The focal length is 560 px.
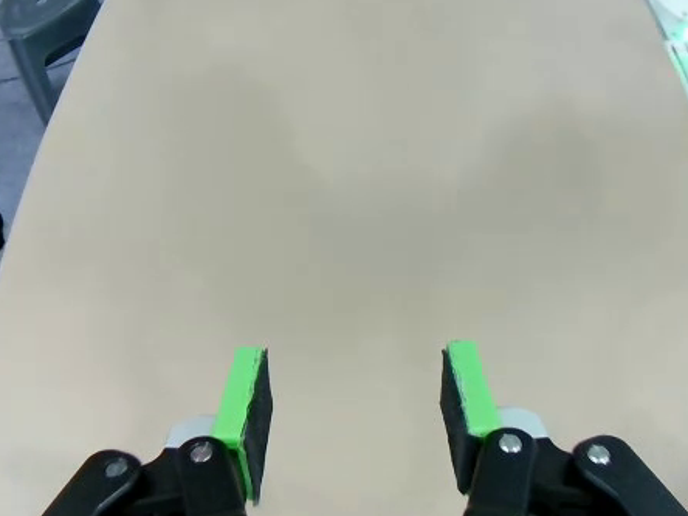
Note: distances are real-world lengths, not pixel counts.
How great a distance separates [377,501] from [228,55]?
0.388 metres

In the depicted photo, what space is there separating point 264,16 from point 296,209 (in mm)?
223

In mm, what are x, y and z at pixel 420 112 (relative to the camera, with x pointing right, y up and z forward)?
(63, 119, 446)

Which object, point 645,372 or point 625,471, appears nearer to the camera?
point 625,471

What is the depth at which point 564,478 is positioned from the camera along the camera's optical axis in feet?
0.320

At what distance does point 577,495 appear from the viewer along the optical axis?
93mm

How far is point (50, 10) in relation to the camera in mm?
1229

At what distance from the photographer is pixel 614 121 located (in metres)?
0.443

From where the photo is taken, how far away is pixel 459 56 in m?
0.476

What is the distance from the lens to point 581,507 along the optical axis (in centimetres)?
9.3

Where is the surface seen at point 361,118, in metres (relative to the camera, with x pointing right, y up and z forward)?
(0.014, 0.112, 0.444)

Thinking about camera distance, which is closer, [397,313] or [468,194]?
[397,313]

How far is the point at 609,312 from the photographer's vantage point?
0.368 meters

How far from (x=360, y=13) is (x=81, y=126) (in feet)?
0.918

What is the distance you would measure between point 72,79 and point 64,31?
100.7 cm

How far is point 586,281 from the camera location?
1.243 ft

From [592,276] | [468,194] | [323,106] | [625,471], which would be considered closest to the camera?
[625,471]

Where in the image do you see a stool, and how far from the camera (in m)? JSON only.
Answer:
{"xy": [45, 5], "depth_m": 1.240}
